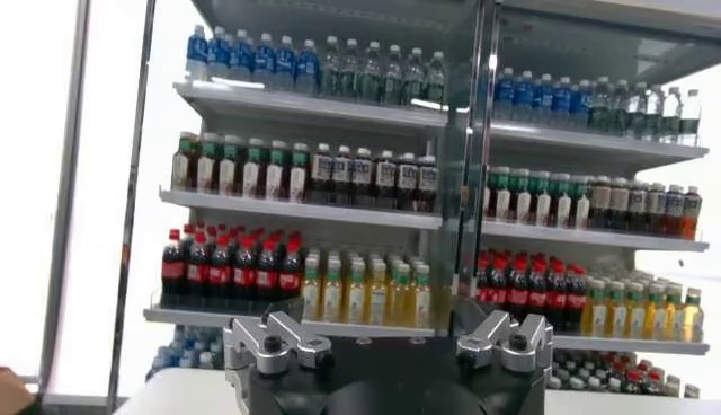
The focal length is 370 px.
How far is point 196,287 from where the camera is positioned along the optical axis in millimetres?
1120

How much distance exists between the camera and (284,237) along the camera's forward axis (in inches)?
56.50

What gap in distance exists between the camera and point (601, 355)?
4.602 ft

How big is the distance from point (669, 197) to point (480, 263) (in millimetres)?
746

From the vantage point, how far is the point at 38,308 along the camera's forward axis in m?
1.657

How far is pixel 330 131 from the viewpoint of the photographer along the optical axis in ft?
4.688

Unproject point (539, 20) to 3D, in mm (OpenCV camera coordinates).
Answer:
(607, -654, 1254)

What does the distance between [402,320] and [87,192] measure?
153.6 cm

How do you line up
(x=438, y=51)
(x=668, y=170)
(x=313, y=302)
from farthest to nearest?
1. (x=668, y=170)
2. (x=438, y=51)
3. (x=313, y=302)

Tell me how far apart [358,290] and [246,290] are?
34.6cm

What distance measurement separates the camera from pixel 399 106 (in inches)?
49.51

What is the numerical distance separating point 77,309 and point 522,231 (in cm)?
191.7

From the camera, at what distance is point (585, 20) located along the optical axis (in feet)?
3.930

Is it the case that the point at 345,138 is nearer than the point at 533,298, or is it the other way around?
the point at 533,298

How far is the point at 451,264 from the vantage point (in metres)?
1.125

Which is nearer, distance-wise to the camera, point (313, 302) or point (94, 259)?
point (313, 302)

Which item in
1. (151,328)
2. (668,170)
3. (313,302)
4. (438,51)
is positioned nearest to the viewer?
(313,302)

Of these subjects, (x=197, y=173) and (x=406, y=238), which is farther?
(x=406, y=238)

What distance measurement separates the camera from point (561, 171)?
159.9cm

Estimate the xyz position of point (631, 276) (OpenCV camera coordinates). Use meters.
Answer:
(1.020, 0.238, 1.387)

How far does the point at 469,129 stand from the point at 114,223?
5.224 feet

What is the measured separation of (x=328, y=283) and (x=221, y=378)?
0.585 meters

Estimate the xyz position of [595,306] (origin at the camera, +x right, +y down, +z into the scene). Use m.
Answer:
(0.793, 0.313, 1.245)
